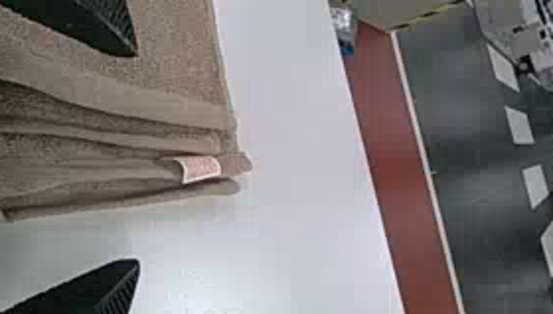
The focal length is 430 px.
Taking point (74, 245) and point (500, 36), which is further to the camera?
point (500, 36)

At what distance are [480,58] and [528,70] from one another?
10.253 ft

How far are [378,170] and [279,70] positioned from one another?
6.956 feet

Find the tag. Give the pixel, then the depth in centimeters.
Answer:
(202, 166), 27.0 centimeters

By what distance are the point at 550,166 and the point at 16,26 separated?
29.239 ft

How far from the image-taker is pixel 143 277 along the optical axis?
234 mm

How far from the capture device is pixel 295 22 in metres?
0.398

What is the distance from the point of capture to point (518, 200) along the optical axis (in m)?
4.801

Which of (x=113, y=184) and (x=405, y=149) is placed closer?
(x=113, y=184)

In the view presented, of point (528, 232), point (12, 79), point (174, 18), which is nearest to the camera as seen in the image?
point (12, 79)

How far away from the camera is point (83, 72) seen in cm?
22.1

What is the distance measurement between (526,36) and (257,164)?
7993mm

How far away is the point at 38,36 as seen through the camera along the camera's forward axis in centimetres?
21.7

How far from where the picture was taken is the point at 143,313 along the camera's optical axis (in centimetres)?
22.7

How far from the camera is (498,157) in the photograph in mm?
4585

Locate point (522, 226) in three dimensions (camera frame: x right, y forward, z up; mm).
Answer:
(2780, 4650, -782)

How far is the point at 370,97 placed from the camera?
250.9 cm

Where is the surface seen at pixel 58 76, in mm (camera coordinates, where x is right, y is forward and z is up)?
(-104, 210, 39)
